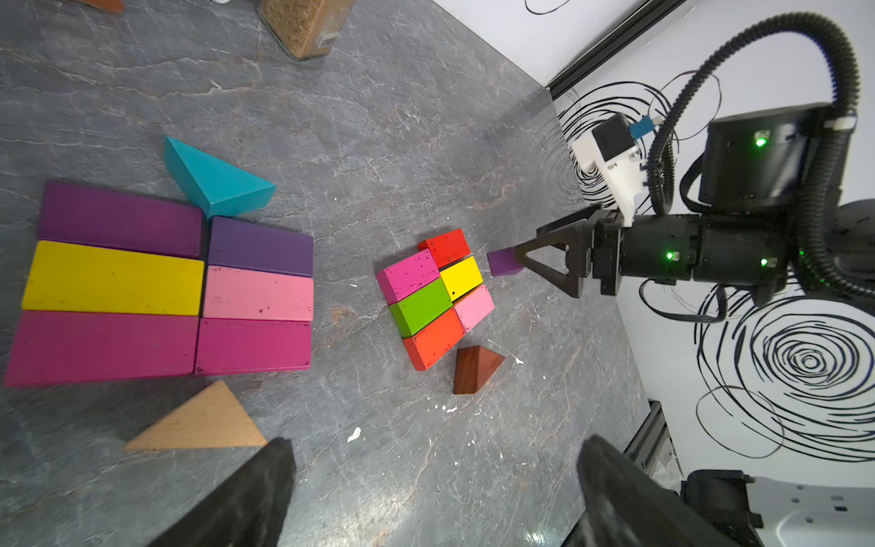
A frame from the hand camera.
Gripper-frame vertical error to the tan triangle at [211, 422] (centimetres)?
3.7 centimetres down
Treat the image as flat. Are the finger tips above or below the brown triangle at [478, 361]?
below
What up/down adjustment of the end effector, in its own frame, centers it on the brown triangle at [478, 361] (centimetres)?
10.5 centimetres down
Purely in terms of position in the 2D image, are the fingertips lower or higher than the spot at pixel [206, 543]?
higher
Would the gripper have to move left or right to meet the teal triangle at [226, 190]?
left
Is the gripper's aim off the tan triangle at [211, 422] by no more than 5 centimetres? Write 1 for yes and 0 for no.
0
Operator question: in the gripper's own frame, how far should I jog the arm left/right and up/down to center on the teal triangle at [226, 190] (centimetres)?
12.1 centimetres to the left, then 4.9 centimetres up
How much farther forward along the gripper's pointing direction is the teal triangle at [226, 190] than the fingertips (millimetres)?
118 millimetres
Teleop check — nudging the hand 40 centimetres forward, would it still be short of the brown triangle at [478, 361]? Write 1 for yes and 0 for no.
0
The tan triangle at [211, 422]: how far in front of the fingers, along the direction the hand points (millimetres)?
39 millimetres
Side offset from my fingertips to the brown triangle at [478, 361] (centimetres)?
4.1 centimetres to the right
